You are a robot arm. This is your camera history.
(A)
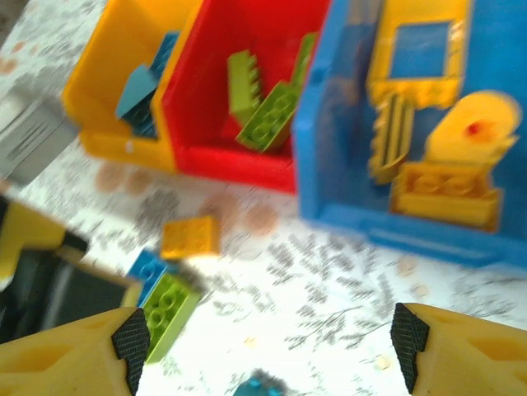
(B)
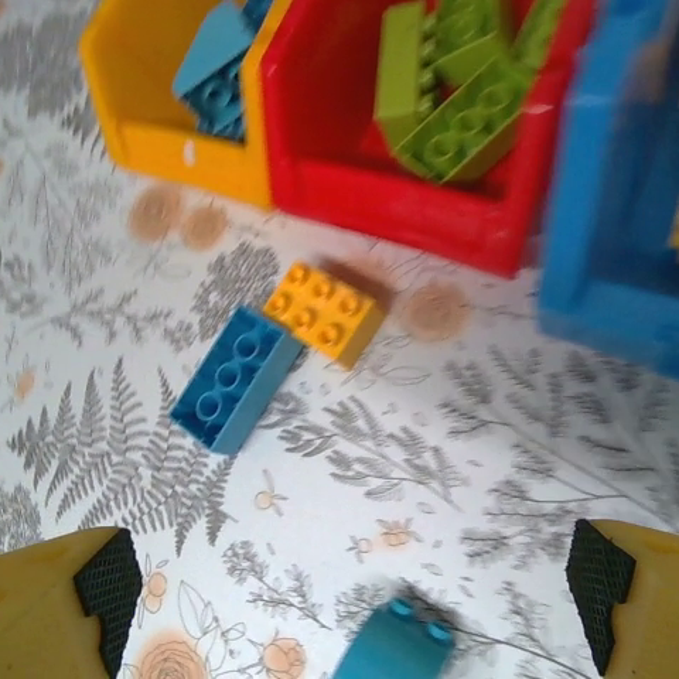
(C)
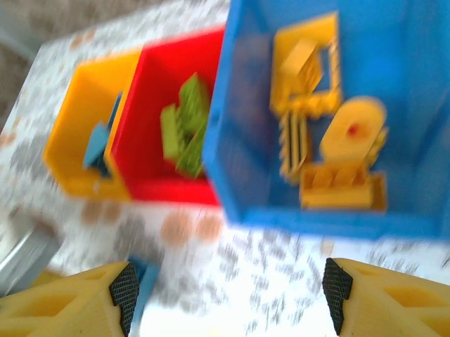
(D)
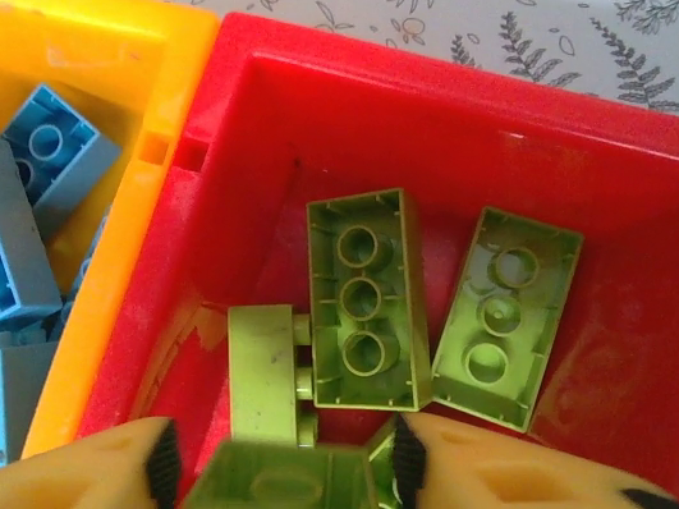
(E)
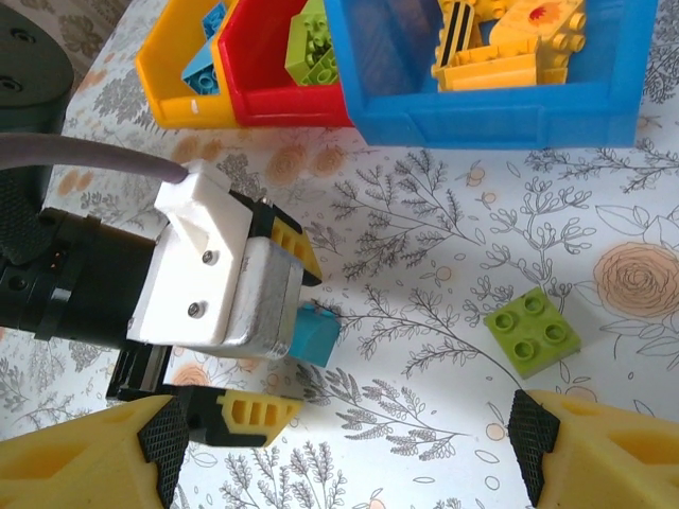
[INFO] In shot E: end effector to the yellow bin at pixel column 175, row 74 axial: 38.3 centimetres.
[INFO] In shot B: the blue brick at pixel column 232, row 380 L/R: Left.
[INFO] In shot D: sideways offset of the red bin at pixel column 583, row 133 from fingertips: Right 5.9 centimetres.
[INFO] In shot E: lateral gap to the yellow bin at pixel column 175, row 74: Left 16.6 centimetres.
